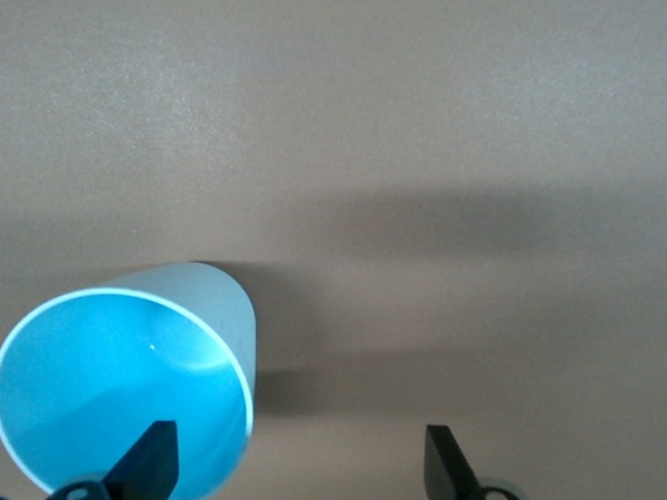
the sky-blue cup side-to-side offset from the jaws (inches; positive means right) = -3.2
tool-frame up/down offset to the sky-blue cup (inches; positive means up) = 1.0
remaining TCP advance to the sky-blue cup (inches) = 1.5
